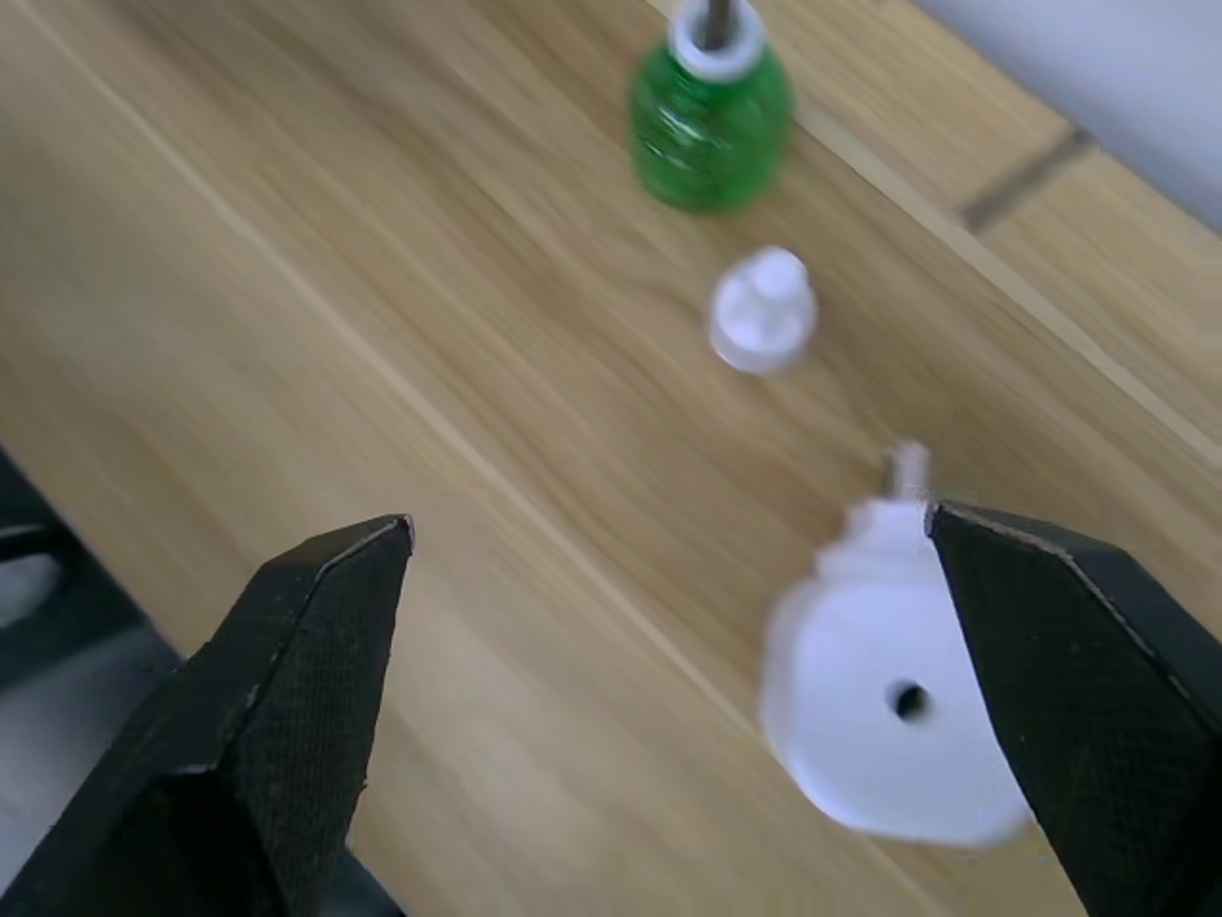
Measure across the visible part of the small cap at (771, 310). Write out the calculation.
Real span: about 2.8 cm
Endpoints: (711, 310), (816, 310)
Apparent span = 816 - 711 = 105 px
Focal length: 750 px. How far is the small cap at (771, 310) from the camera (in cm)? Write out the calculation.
Distance from the camera = focal length * real span / apparent span = 750 * 2.8 / 105 = 20.0 cm
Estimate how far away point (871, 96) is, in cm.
22.7
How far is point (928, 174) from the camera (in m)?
0.223
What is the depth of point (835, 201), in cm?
22.2
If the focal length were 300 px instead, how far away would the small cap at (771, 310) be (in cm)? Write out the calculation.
Distance from the camera = focal length * real span / apparent span = 300 * 2.8 / 105 = 8.0 cm
